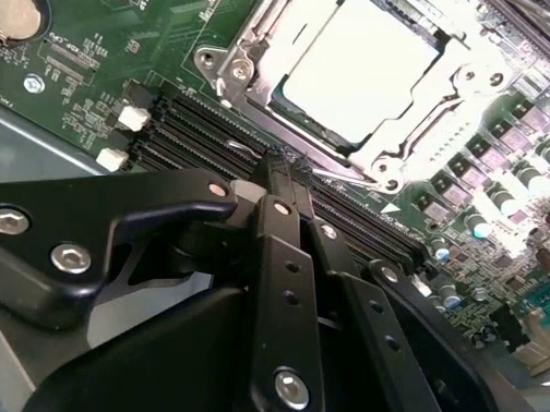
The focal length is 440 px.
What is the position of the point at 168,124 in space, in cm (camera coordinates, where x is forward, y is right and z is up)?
(17.0, -4.2, 3.2)

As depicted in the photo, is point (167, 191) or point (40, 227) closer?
point (40, 227)

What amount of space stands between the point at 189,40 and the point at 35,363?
0.418 feet

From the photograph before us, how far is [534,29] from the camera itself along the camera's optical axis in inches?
6.19

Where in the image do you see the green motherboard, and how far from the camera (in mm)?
[116, 47], 158 mm

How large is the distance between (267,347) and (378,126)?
122 mm

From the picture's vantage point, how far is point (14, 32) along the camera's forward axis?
0.486 ft

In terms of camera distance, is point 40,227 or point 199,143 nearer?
point 40,227

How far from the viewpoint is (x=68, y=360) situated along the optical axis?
0.214 feet

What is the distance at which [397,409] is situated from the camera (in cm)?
6.9

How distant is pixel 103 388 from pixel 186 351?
0.049 ft

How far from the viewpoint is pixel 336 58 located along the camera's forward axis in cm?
15.5

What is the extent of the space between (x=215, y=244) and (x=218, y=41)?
8.6 centimetres

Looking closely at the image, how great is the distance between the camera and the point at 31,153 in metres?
0.163

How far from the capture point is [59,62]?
16.0cm

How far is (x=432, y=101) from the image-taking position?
167 mm

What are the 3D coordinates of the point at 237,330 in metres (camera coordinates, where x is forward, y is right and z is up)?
(0.077, -0.007, -0.022)

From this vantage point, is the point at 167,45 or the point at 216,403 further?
the point at 167,45
